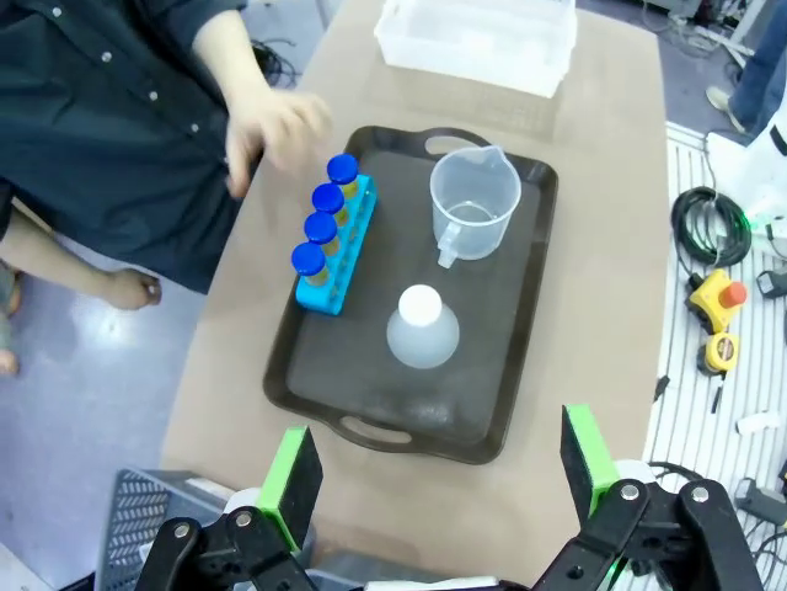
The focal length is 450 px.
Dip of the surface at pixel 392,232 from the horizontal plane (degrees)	1
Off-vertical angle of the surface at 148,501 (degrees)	2
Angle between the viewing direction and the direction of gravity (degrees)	17
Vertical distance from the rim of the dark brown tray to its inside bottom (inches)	1
